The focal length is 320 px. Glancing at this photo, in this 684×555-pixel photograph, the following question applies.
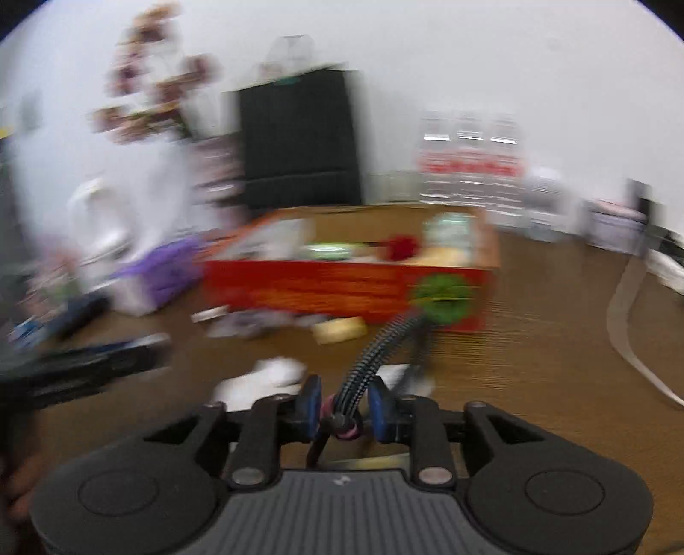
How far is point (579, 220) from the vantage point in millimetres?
493

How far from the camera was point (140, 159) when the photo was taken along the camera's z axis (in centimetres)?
80.8

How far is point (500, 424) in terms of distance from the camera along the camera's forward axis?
0.253ft

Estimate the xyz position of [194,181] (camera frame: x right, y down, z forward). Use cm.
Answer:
(-33.9, -28.8, 62.8)

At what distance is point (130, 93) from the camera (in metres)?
0.48

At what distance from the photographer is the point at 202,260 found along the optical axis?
0.36 metres

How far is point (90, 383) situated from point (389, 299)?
249 mm

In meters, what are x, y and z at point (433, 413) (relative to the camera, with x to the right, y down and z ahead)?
(0.026, 0.030, 0.086)

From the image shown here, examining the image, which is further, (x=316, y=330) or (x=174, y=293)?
(x=174, y=293)

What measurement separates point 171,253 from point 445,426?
1.539ft

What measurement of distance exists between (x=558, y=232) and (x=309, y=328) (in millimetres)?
529

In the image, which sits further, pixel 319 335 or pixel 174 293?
pixel 174 293

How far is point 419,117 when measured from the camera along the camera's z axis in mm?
517

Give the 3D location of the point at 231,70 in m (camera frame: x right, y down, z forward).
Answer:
(-0.267, -0.569, 0.568)

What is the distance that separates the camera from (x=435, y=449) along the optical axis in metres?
0.07

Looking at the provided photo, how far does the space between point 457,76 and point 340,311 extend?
0.50 meters

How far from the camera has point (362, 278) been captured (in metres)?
0.29

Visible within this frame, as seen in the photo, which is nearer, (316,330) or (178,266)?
(316,330)

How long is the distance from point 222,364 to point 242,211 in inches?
16.69

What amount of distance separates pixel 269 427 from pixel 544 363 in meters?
0.26

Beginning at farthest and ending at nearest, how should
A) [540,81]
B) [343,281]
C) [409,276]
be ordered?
[540,81], [343,281], [409,276]

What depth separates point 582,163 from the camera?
434mm

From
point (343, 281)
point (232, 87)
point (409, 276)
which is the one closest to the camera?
point (409, 276)
